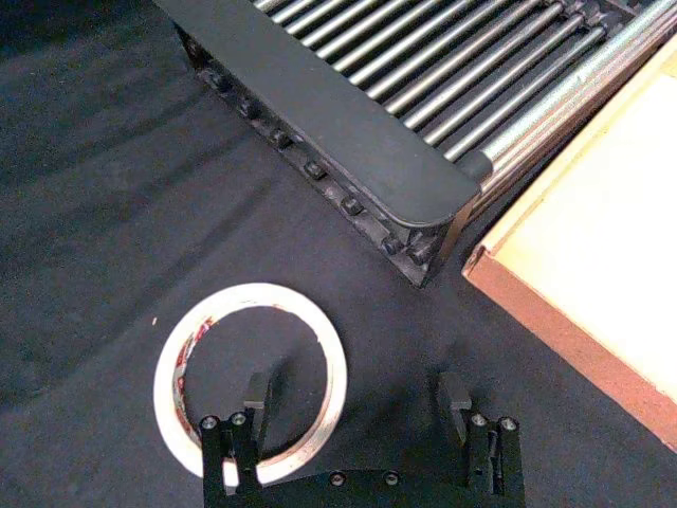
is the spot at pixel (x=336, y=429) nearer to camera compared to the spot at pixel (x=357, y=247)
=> yes
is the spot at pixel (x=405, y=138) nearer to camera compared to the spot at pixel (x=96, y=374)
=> yes
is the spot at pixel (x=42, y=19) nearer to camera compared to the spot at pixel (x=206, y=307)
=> no
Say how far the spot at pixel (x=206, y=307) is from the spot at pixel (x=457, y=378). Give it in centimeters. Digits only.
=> 12.7
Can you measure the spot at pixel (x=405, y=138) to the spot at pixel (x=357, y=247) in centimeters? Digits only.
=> 9.1
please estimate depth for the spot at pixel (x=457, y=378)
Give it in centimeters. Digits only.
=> 16.6
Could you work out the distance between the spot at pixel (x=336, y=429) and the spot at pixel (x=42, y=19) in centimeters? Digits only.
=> 38.1
